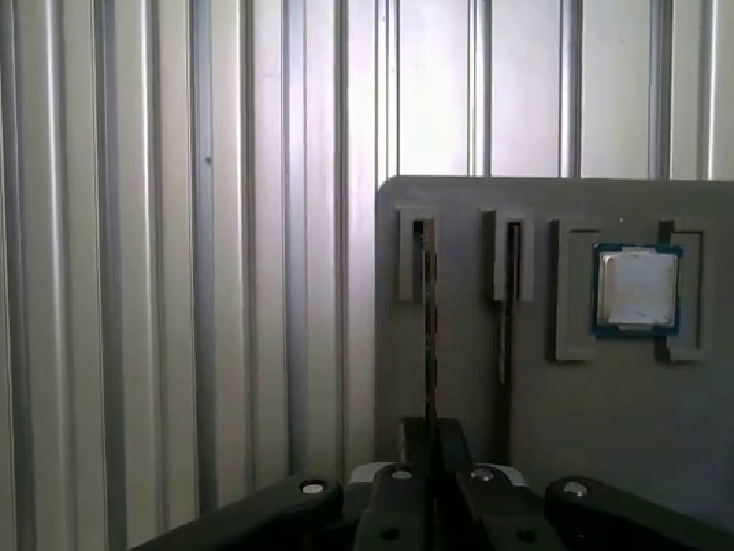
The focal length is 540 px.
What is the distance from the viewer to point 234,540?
0.298 ft

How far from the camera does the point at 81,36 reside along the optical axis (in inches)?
9.04

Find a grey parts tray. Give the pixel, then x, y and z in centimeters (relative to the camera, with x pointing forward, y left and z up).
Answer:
(555, 413), at (22.7, -8.0, -5.9)

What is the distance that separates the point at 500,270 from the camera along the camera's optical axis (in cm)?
20.3

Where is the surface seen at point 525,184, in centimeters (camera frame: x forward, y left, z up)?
(22.1, -6.6, 3.8)

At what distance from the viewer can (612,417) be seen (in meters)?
0.227

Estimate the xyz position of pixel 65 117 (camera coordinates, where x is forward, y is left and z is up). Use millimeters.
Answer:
(232, 128, 67)

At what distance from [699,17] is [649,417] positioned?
17.3cm

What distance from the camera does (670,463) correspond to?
22.7cm

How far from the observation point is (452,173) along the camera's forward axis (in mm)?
228

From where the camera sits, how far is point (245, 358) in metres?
0.236

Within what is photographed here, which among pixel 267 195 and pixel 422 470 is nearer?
pixel 422 470

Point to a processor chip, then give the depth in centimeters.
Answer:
(637,289), 21.1 centimeters

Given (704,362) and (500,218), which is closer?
(500,218)

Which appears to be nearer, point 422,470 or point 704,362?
point 422,470

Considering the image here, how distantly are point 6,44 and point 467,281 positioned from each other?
0.719 feet

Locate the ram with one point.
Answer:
(427, 304)

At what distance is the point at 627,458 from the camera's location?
8.96 inches

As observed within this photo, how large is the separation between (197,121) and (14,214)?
88mm

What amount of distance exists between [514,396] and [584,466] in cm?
4.6
